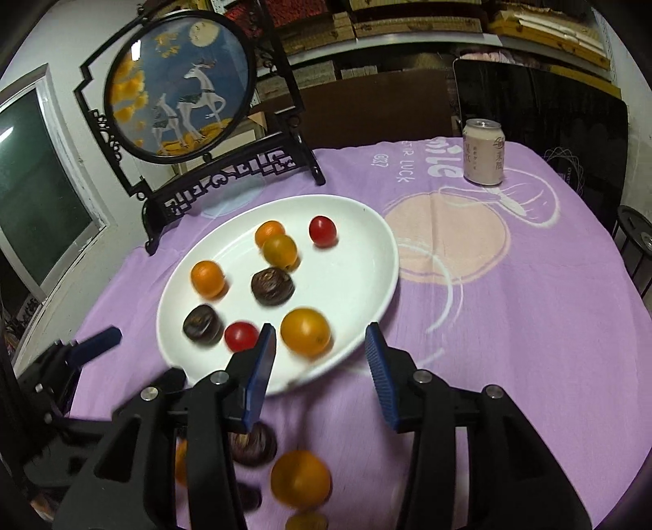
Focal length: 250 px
distance camera to point [275, 471]: 4.3 inches
distance camera to point [351, 317]: 7.9 inches
distance camera to point [347, 115]: 36.8 inches
distance camera to point [233, 281]: 10.9 inches
distance camera to point [505, 394]: 2.4 inches
distance camera to point [129, 259]: 17.6 inches
